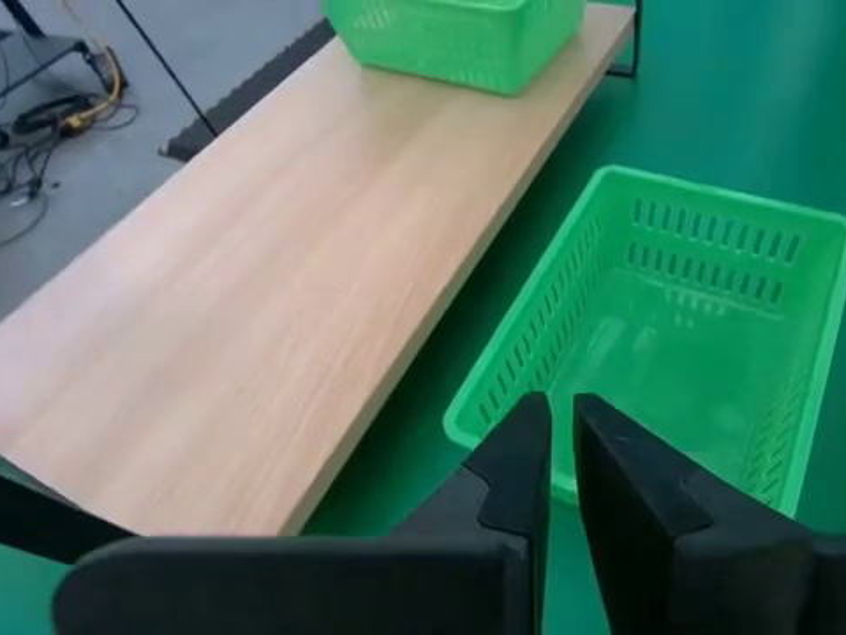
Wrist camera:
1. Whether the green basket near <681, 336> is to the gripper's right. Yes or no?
yes
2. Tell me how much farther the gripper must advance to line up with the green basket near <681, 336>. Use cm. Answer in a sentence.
Along where the gripper points, the separation between its tips and the green basket near <681, 336> is 16.4 centimeters.
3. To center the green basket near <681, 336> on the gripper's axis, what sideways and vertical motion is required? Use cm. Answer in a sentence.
Aligning the claw with the green basket near <681, 336> in the tool frame takes 7.5 centimeters to the right and 4.6 centimeters down.
